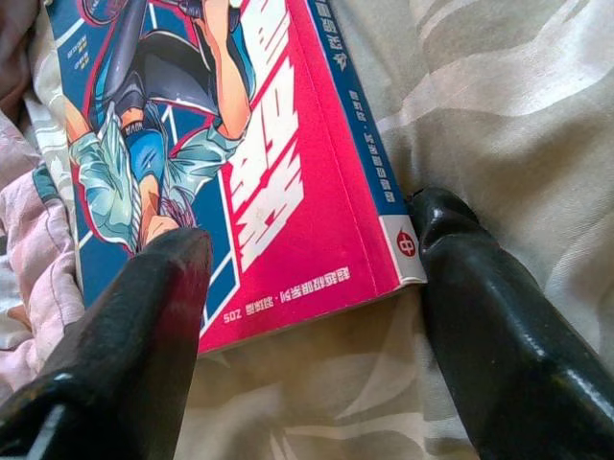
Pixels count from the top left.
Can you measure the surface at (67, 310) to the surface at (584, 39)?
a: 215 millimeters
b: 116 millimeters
a

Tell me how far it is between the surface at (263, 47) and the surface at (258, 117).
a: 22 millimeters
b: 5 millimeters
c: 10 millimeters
a

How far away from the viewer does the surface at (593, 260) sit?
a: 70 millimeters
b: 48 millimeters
a

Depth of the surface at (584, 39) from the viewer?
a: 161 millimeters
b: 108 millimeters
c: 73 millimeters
c

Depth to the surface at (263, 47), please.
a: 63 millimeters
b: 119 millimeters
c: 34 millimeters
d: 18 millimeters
b

